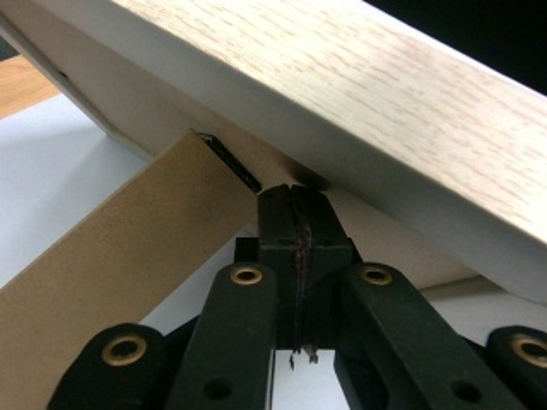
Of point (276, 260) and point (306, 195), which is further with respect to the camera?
point (306, 195)

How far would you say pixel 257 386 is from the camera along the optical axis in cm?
4.7

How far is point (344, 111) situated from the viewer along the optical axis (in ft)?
0.22

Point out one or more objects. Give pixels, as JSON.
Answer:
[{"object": "brown cardboard stand leg", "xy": [89, 282]}]

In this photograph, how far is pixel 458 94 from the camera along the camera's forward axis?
6.5 centimetres

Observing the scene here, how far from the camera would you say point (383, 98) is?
0.07m

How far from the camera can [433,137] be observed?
0.225ft

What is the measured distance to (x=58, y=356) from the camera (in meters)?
0.13

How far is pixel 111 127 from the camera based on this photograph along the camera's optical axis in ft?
0.86

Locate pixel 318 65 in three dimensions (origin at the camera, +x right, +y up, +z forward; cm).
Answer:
(0.8, 2.5, 6.7)

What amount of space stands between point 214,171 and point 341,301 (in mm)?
79

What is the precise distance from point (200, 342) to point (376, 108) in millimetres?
48

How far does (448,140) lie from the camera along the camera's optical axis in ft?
0.23

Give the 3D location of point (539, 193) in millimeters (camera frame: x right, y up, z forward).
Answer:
(49, 2, 70)

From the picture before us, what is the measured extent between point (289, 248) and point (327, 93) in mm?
32

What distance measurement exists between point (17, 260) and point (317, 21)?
23.2 cm

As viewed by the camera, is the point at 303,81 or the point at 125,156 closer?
the point at 303,81

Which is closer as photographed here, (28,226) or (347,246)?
(347,246)
